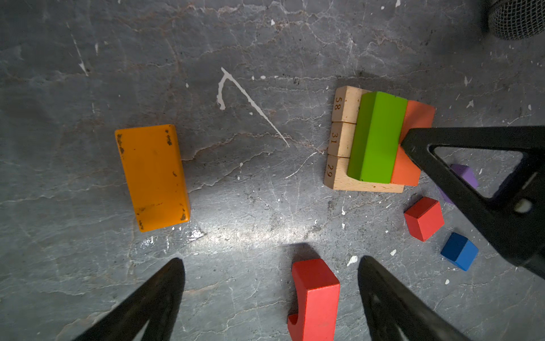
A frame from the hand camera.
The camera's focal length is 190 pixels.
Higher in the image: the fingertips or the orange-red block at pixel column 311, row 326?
the fingertips
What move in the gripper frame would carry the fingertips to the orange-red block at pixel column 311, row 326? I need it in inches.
right 1.2in, down 3.3in, forward 0.7in
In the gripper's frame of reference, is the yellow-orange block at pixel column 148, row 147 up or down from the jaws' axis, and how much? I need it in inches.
up 1.8in
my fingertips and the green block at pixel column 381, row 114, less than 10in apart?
yes
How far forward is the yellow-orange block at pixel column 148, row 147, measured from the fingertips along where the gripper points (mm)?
41mm
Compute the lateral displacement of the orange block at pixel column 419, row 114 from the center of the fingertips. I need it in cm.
right 11.3cm
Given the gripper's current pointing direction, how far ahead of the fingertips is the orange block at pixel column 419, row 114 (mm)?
81mm
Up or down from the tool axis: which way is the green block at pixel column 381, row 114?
up
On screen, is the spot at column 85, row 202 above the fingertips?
yes
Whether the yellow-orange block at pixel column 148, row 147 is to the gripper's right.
no
